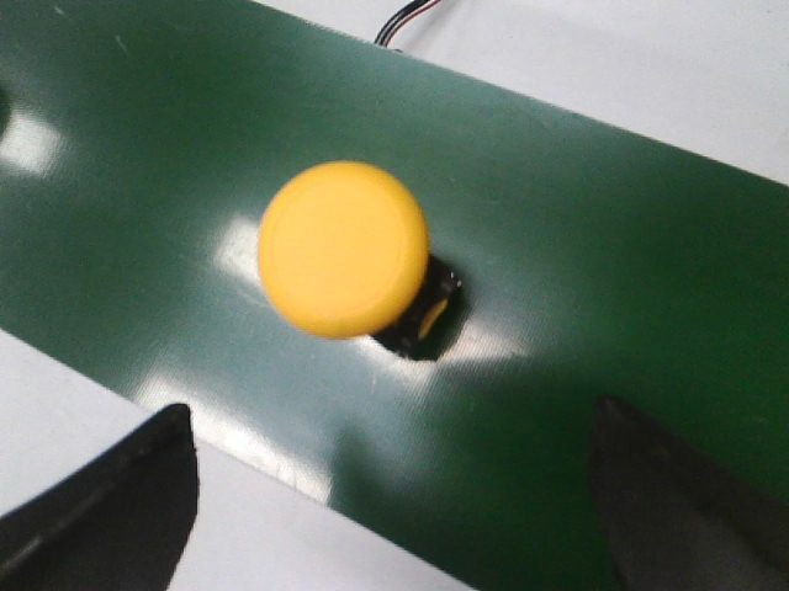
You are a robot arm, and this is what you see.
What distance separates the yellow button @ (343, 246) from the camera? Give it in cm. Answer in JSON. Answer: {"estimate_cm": 12.0}
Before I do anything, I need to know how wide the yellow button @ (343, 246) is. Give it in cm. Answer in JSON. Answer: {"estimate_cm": 3.5}
